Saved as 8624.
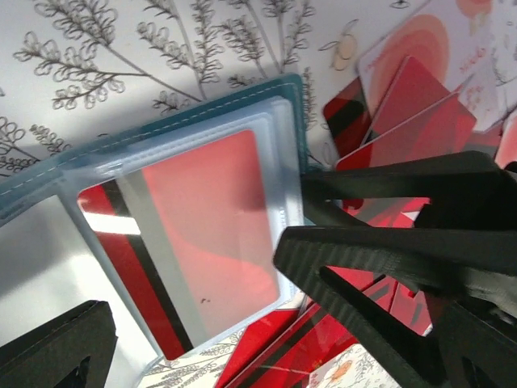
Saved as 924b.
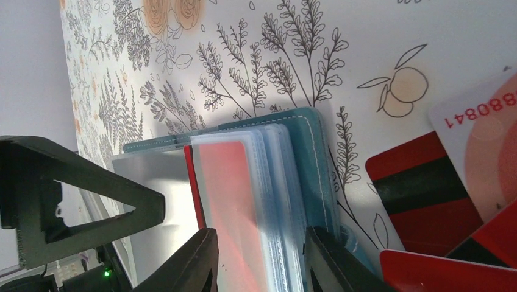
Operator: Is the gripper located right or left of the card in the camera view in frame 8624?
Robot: right
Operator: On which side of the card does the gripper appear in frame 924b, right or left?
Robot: left
